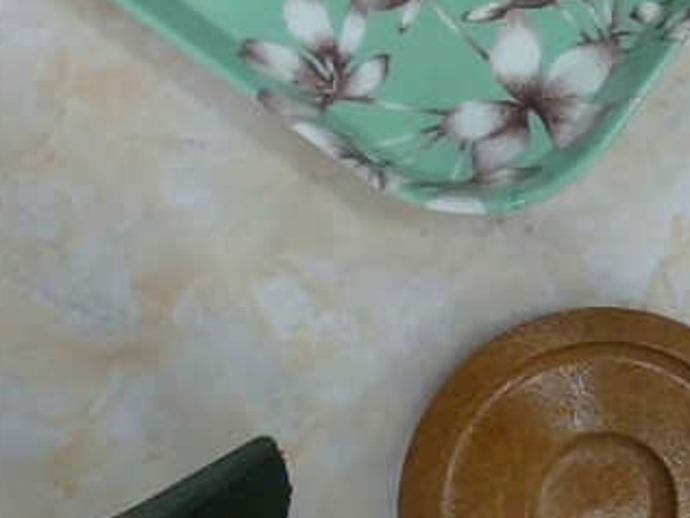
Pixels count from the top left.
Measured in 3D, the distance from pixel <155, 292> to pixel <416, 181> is 7.7 centimeters.
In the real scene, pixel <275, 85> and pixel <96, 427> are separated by 10.3 centimeters, point to point.
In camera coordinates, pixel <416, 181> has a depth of 25.1 centimeters.
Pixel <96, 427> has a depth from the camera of 27.0 centimeters.
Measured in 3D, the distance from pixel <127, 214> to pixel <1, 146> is 3.7 centimeters.
